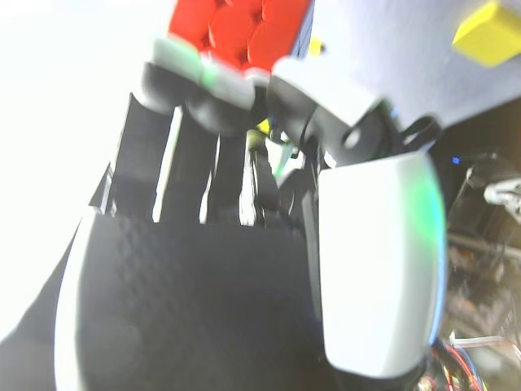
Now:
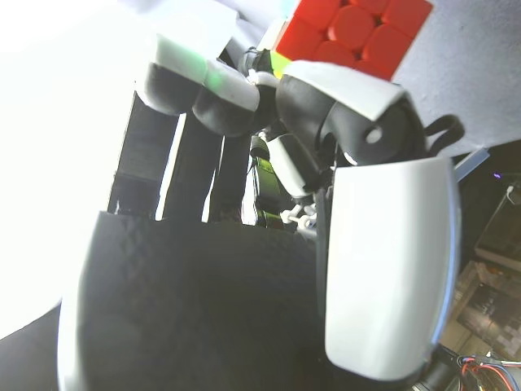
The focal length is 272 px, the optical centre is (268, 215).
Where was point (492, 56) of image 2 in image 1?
[423, 35]
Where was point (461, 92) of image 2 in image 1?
[401, 75]
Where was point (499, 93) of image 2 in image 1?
[436, 73]
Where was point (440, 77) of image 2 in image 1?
[380, 61]
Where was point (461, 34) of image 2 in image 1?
[390, 14]
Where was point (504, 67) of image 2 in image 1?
[435, 45]
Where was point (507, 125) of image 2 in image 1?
[449, 105]
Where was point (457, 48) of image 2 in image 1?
[389, 29]
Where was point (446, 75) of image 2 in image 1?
[385, 58]
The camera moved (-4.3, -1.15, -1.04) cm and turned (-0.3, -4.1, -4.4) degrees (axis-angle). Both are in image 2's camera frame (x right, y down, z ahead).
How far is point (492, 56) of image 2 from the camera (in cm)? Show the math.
In image 1: (423, 35)
Lens distortion: too large to triangulate
Depth by eye ~ 30.0 cm
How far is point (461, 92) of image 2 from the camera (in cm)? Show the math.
In image 1: (401, 75)
Lens distortion: too large to triangulate
Depth by eye ~ 38.9 cm
